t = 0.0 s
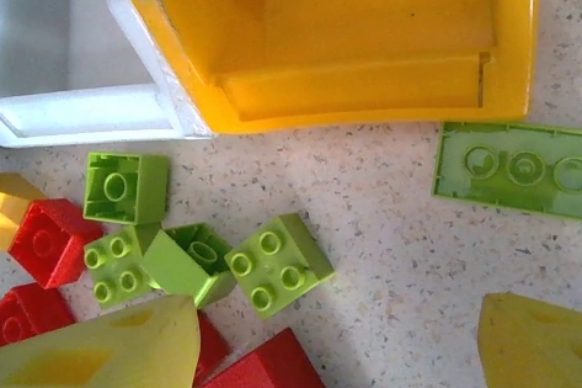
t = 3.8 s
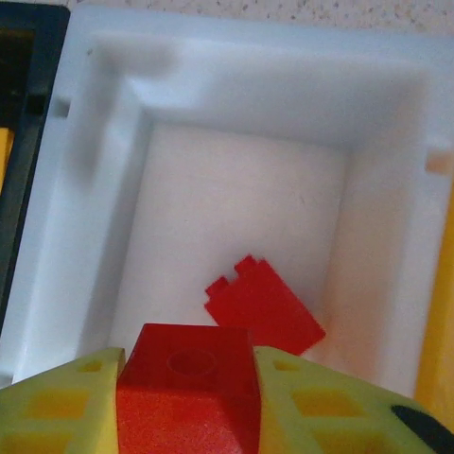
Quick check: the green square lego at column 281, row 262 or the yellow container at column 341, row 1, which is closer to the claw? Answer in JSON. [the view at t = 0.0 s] {"value": "green square lego"}
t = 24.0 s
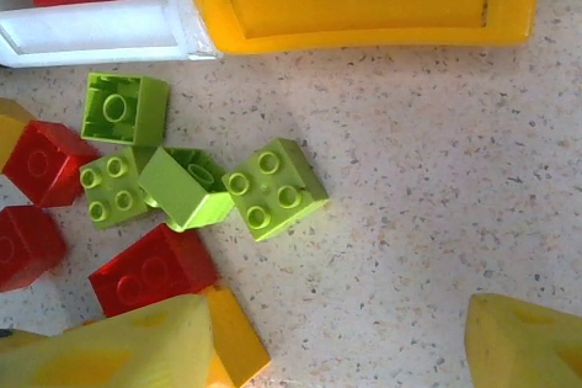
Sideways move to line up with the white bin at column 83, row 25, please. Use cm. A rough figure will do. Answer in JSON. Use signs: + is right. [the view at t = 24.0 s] {"right_cm": -11}
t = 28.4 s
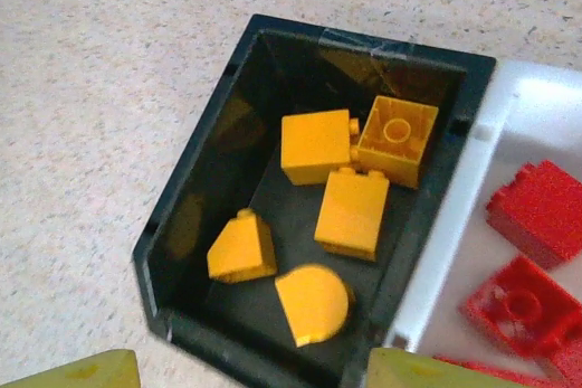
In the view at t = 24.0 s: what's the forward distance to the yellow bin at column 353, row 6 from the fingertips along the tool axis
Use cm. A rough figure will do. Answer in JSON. {"value_cm": 11}
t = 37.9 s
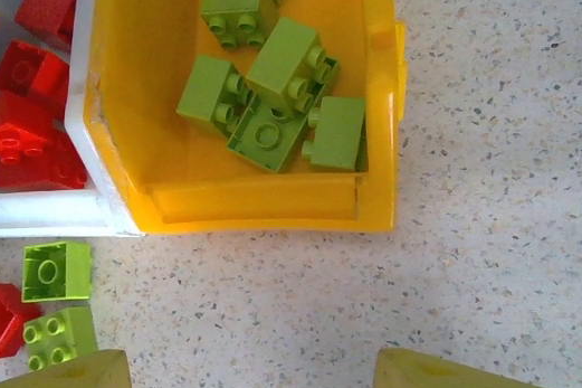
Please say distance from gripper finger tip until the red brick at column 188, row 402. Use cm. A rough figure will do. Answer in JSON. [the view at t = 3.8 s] {"value_cm": 2}
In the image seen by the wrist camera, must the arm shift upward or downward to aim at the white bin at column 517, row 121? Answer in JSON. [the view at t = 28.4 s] {"value": "up"}
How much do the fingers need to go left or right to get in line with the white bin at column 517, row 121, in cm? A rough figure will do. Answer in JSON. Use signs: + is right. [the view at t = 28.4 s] {"right_cm": 12}
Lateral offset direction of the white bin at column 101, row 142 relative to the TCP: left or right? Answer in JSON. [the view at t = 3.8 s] {"value": "left"}
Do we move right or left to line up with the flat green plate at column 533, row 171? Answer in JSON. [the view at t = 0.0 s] {"value": "right"}
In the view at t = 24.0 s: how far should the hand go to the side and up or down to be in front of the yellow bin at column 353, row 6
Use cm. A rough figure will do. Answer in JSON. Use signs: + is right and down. {"right_cm": 1, "down_cm": -4}
